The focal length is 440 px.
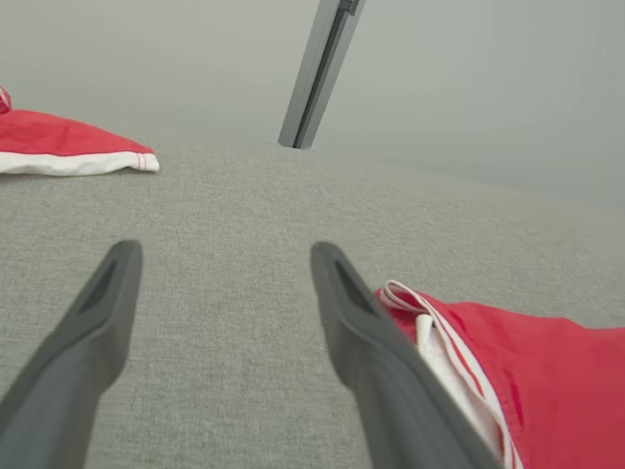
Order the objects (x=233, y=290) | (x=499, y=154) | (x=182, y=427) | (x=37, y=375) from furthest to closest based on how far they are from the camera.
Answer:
1. (x=499, y=154)
2. (x=233, y=290)
3. (x=182, y=427)
4. (x=37, y=375)

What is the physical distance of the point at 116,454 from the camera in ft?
0.566

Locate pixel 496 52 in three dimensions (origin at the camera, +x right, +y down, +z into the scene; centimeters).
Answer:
(29.5, -29.5, 75.5)

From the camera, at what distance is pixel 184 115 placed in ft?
2.350

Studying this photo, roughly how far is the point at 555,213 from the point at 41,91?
2.424 feet

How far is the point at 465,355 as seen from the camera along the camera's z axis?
0.746 ft

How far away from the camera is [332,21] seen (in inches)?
26.96

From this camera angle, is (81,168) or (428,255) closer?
(81,168)

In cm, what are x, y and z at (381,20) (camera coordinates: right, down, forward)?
(10.6, -33.2, 69.7)

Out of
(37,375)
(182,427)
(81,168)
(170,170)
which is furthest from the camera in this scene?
(170,170)

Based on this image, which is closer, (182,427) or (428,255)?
(182,427)

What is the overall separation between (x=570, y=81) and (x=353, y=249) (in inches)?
26.69

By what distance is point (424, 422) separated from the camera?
0.068m

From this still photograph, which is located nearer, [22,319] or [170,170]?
[22,319]

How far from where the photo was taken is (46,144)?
302 mm

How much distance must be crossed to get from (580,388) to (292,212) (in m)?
0.210

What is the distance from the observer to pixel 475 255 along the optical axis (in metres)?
0.382

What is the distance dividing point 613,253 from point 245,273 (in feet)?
1.287

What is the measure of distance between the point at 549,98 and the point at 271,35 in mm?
497

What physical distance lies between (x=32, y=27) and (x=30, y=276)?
1.844ft

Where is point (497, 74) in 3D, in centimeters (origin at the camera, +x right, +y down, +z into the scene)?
(30.4, -26.7, 77.8)

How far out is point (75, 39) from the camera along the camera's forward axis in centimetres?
61.2

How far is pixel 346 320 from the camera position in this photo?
0.273ft
